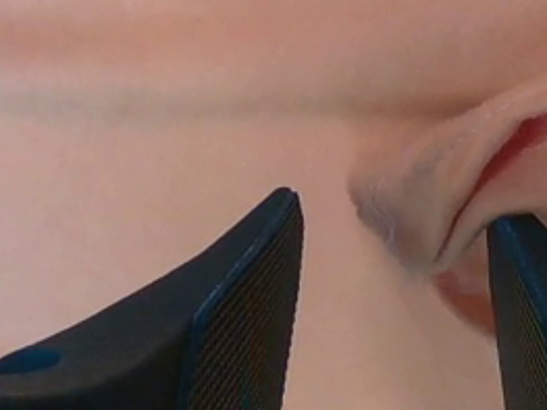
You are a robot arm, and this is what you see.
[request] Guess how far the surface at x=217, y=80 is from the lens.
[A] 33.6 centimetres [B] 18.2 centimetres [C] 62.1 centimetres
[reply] B
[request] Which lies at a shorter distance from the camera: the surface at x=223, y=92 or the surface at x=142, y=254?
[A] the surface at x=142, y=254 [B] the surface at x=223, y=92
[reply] B
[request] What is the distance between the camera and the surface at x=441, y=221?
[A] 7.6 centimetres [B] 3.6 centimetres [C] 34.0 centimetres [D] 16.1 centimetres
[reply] D
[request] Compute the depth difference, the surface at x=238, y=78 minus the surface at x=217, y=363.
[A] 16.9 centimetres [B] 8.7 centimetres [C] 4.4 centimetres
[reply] B
